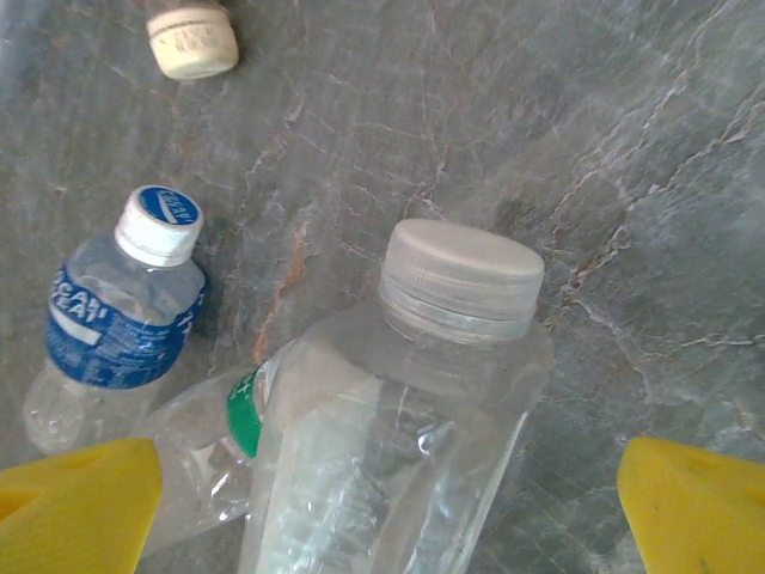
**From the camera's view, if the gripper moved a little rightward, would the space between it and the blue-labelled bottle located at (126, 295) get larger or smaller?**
Larger.

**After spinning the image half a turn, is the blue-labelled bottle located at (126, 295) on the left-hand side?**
No.

